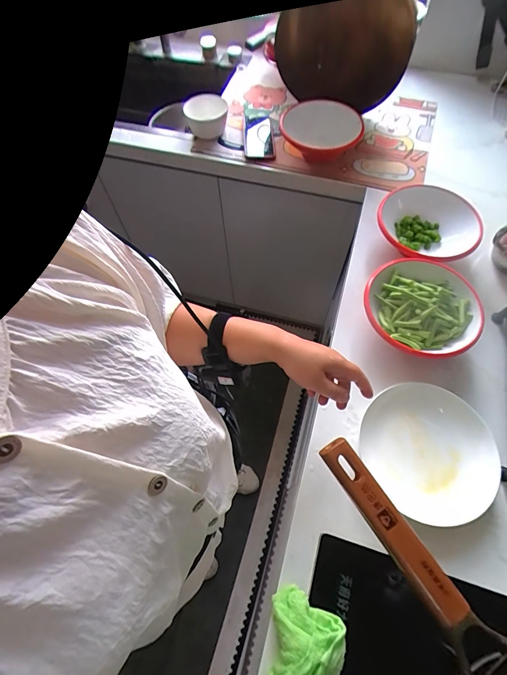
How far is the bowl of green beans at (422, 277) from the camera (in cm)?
61.8
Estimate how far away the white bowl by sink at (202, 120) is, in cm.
94.0
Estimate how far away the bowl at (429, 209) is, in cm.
70.1
